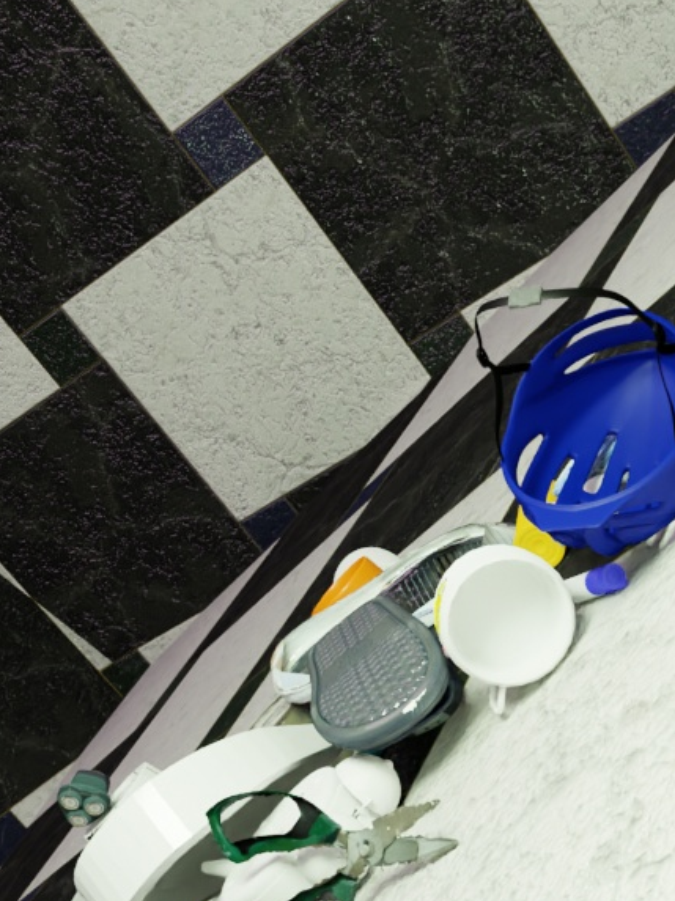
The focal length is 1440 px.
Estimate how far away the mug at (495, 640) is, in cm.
100.3
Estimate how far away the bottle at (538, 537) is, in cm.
124.1
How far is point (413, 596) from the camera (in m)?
1.248
